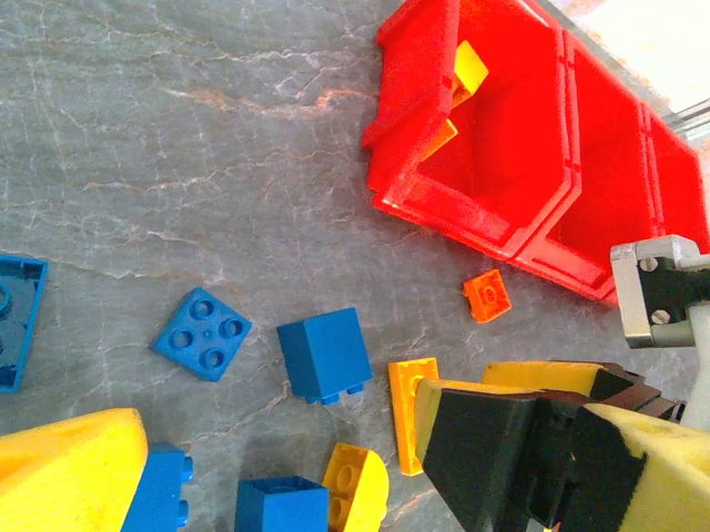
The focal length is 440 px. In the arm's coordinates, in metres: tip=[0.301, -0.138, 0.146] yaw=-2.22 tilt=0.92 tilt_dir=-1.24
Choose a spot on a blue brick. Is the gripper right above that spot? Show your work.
Blue brick: at (155, 500)
Going straight down, the gripper lands at: (183, 407)
Error right in the image ≈ -0.016 m
Error up in the image ≈ -0.032 m
Image right, in the arm's axes = (cos(yaw), sin(yaw)) = (cos(-2.22), sin(-2.22)) = (-0.605, -0.797)
Image up, in the arm's axes = (-sin(yaw), cos(yaw)) = (0.797, -0.605)
Move = error right × image right + error up × image up = -0.016 × (-0.605, -0.797) + (-0.032) × (0.797, -0.605) = (-0.016, 0.032) m
Goal = tip + move = (0.301, -0.138) + (-0.016, 0.032) = (0.285, -0.106) m
Length of the move = √((-0.016)² + 0.032²) = 0.036 m
Lined up (within 0.02 m)? 0.036 ≥ 0.02, so no
